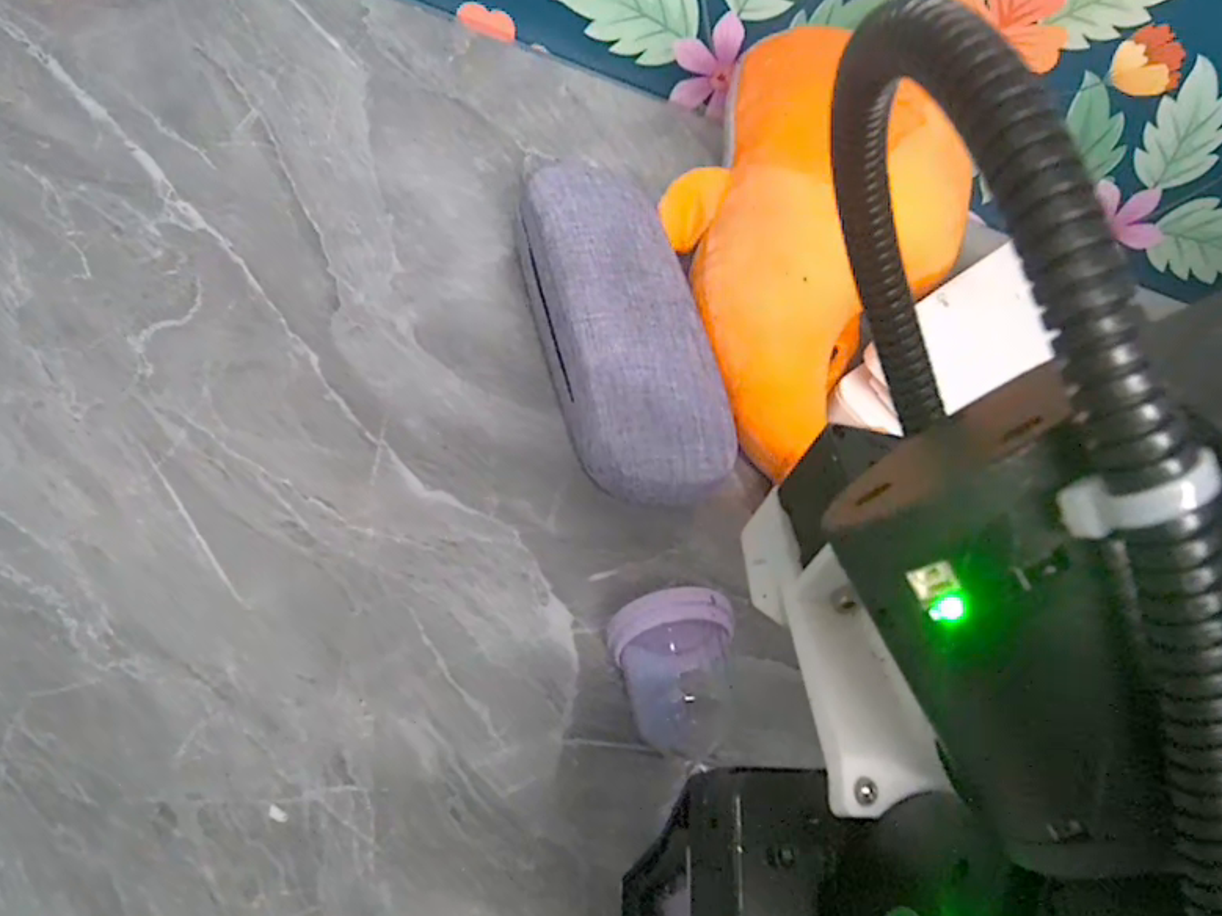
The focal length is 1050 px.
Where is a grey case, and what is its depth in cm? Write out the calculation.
Position in the image: (631, 361)
Opposite edges: (547, 357), (695, 307)
Size in pixels = sqrt((695 - 547)**2 + (357 - 307)**2) = 156 px
Real size ~ 6.2 cm
Distance = focal length * real size / size in pixels = 1050 * 6.2 / 156 = 41.7 cm
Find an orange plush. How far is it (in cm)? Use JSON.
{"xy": [756, 210], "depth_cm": 43.2}
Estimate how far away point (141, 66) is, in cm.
44.5
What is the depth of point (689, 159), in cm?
53.3
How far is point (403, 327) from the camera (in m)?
0.42
